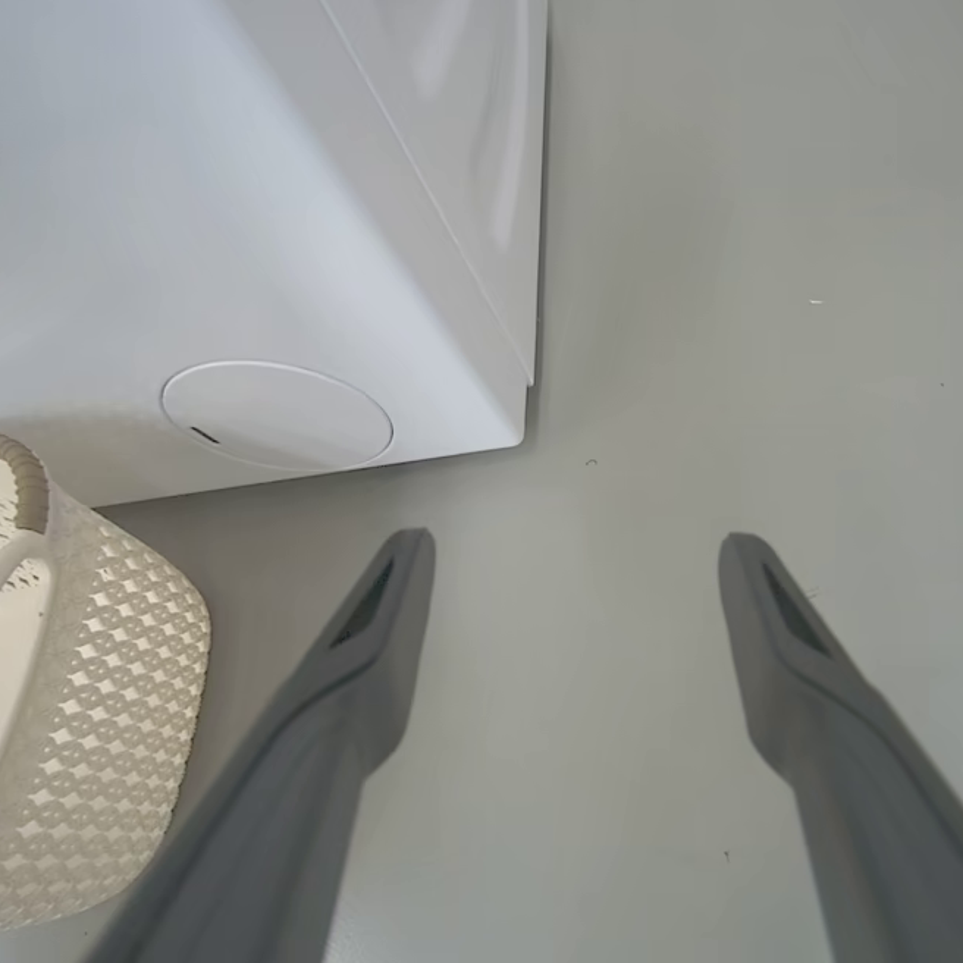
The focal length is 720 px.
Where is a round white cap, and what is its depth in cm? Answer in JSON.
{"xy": [276, 414], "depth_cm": 33.2}
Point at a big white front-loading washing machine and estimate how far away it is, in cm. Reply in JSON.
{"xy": [129, 198], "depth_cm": 22.0}
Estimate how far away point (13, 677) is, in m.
0.276
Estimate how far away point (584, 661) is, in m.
0.321
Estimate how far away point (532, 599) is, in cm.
34.2
